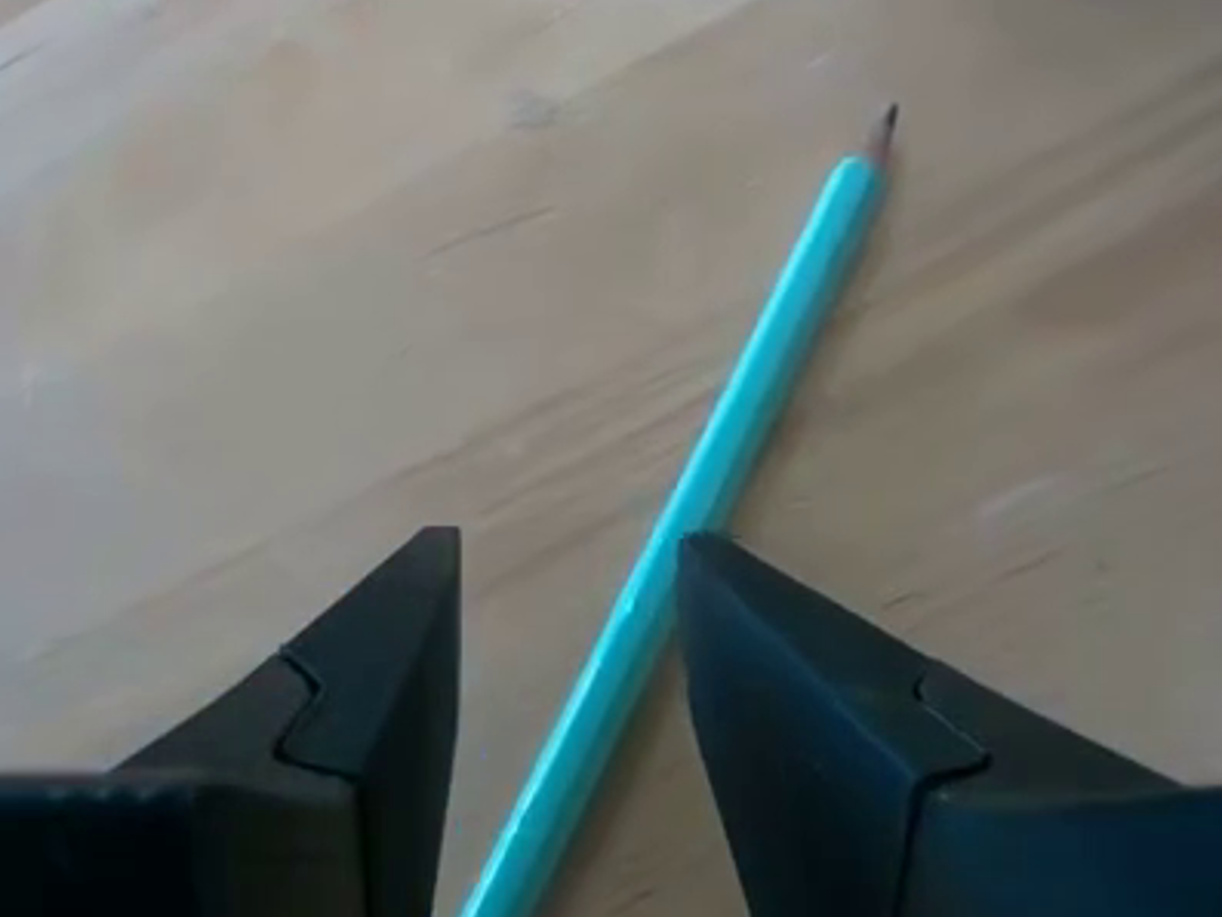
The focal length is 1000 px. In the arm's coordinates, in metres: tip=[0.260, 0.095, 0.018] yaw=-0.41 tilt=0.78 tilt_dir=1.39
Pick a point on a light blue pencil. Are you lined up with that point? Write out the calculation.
Light blue pencil: pixel (703, 500)
Spot straight below the gripper: (611, 627)
Offset right in the image ≈ 0.013 m
Offset up in the image ≈ 0.016 m
Image right, in the arm's axes = (cos(yaw), sin(yaw)) = (cos(-0.41), sin(-0.41)) = (0.917, -0.399)
Image up, in the arm's axes = (-sin(yaw), cos(yaw)) = (0.399, 0.917)
Move = offset right · image right + offset up · image up = 0.013 · (0.917, -0.399) + 0.016 · (0.399, 0.917) = (0.018, 0.009) m
New position = tip + move = (0.260, 0.095) + (0.018, 0.009) = (0.278, 0.104) m
Distance to move = √(0.018² + 0.009²) = 0.02012 m
Lined up (within 0.02 m)? 0.02012 ≥ 0.02, so no
